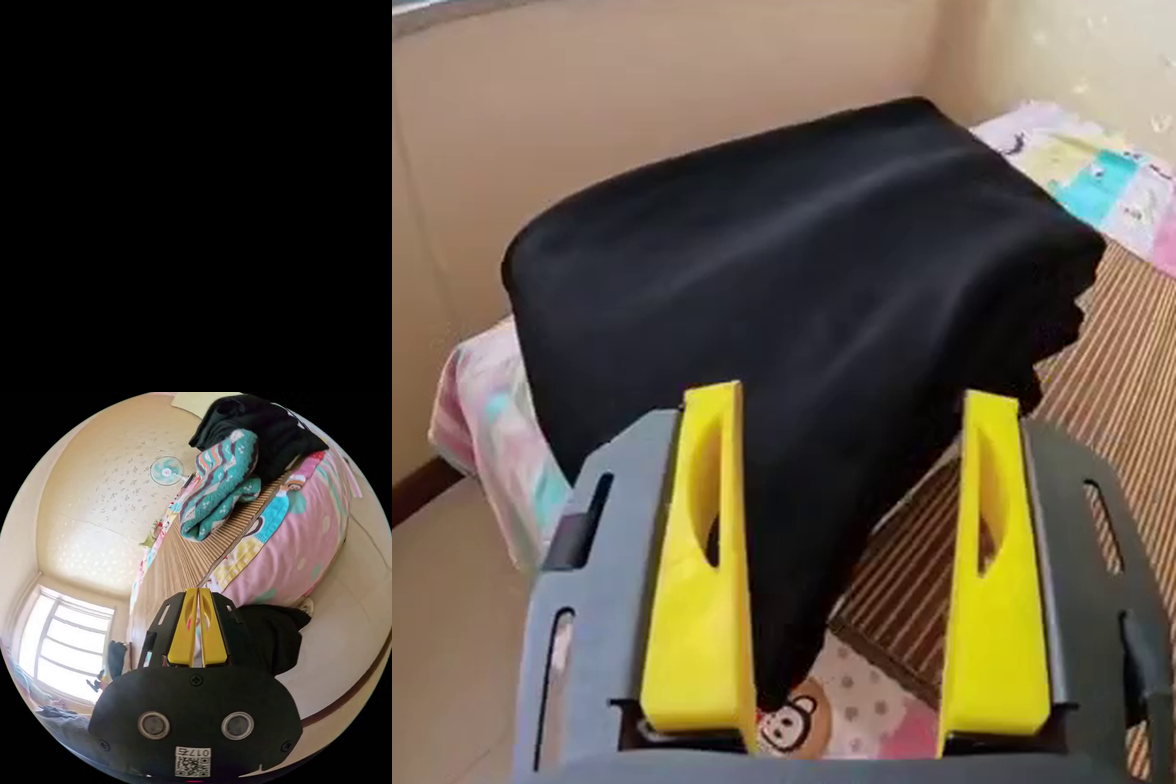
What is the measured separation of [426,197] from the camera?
2.716ft

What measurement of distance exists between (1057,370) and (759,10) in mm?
1142

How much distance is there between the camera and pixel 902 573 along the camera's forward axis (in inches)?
17.73

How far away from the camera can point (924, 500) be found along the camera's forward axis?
1.646 feet

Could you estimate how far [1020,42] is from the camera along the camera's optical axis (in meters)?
1.632

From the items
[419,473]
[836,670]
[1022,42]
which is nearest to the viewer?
[836,670]

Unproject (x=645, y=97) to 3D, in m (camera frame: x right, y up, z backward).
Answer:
(-0.330, 0.658, -1.081)

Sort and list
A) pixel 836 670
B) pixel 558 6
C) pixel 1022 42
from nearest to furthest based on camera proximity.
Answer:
1. pixel 836 670
2. pixel 558 6
3. pixel 1022 42

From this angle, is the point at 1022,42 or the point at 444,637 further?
the point at 1022,42

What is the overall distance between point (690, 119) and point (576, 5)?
1.457ft

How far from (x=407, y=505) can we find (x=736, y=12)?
57.71 inches

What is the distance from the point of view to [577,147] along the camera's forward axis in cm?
103.1

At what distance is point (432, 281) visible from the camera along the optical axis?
0.939 m

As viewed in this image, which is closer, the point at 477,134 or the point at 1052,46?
the point at 477,134

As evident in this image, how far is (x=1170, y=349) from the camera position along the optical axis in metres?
0.731

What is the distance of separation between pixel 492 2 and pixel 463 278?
0.536 meters

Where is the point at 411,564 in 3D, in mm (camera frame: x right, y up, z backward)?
(-963, -424, -1142)

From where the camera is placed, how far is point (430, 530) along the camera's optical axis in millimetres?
1208

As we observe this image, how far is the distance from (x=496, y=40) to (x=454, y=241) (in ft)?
1.275

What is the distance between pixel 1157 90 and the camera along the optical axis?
1.356 m

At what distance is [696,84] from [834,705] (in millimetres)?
1289

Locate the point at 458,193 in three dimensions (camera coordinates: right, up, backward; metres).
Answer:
(-0.630, 0.371, -0.879)

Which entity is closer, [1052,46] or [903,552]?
[903,552]
